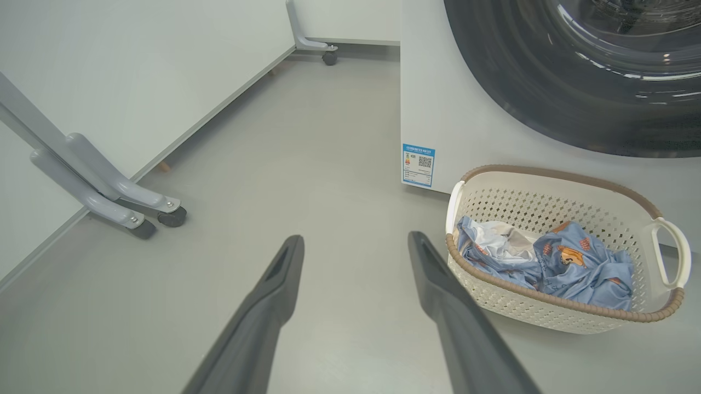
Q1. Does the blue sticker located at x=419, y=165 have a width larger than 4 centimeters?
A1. yes

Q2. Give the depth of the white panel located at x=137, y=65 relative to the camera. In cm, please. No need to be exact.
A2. 65

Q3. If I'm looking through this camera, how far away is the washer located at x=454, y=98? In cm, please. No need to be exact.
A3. 43

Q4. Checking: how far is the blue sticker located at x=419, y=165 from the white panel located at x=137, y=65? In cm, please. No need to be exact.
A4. 73

